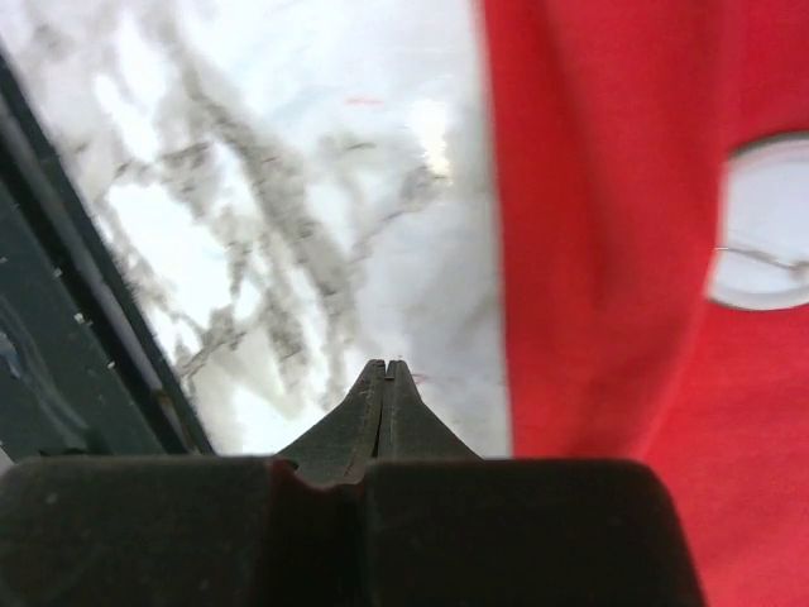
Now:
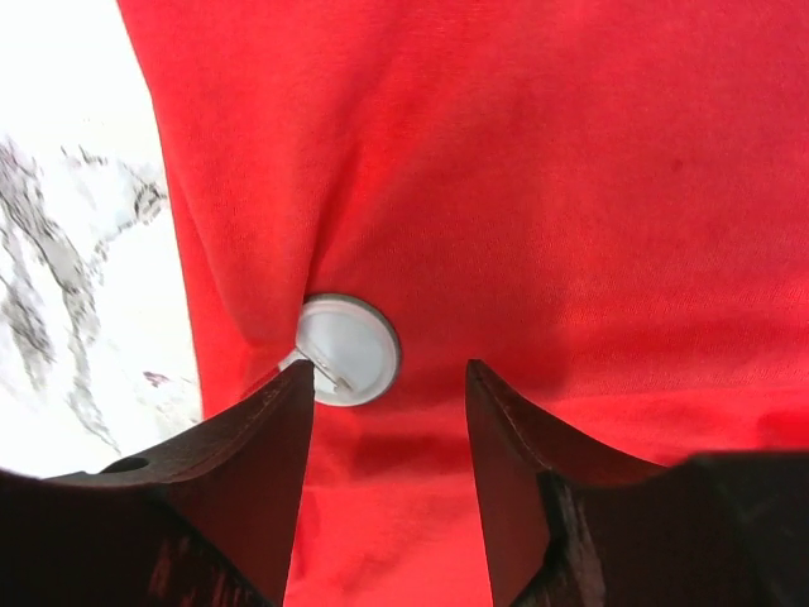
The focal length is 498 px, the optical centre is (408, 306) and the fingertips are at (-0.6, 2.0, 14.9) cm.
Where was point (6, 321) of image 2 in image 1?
[263, 328]
